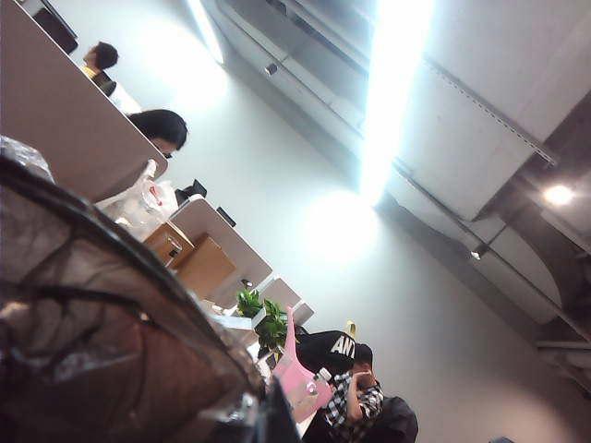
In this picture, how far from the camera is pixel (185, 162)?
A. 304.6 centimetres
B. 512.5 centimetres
B
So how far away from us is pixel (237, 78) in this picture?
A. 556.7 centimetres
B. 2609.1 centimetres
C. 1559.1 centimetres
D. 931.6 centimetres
A
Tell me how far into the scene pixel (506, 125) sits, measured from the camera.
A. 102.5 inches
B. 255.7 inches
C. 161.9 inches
A
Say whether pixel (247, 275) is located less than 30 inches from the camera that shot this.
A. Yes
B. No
B
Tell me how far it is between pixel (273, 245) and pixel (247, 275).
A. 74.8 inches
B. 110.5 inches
B
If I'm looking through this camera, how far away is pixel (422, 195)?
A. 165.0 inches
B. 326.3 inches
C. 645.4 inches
A
